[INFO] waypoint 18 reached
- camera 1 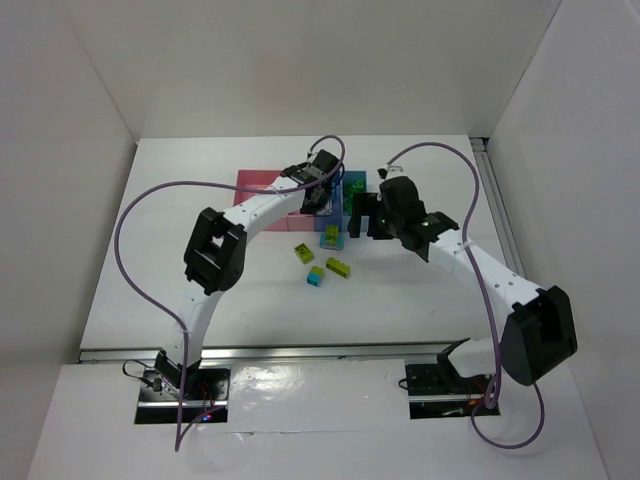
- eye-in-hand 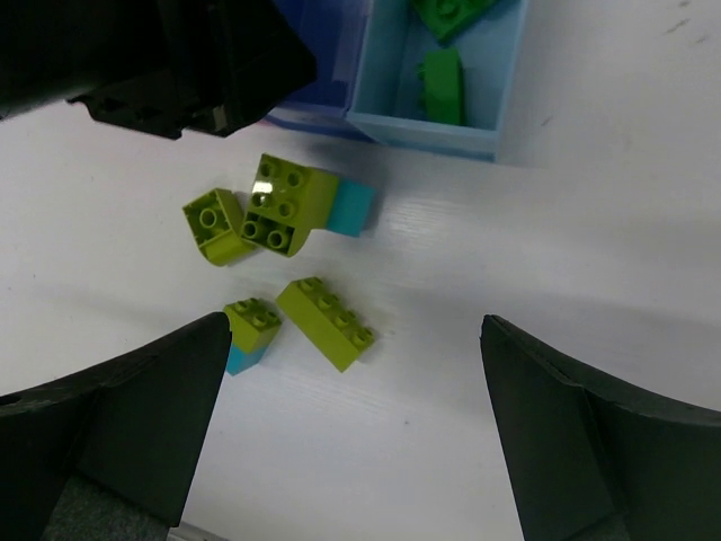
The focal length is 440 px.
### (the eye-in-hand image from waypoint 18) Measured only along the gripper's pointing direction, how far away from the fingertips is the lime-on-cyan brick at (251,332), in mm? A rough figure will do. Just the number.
73

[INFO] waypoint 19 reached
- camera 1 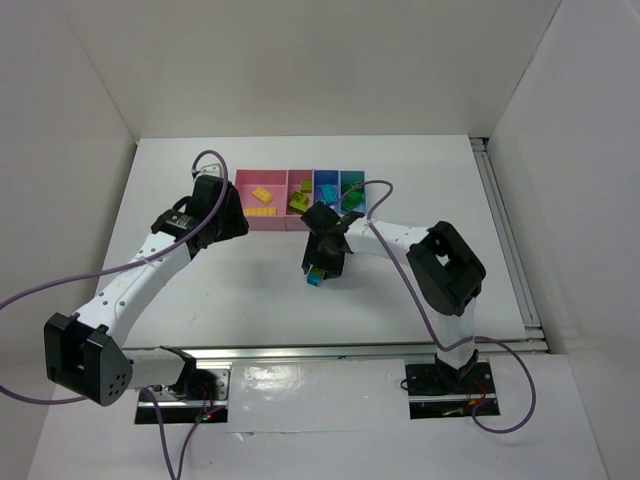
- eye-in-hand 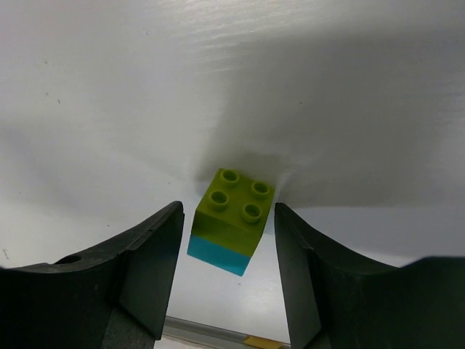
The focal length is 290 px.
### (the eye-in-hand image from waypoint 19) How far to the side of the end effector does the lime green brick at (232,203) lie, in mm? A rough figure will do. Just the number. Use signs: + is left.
-3

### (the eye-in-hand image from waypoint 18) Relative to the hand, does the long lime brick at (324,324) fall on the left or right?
left

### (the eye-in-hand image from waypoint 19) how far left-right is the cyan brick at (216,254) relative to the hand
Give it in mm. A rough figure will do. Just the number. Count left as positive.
+5

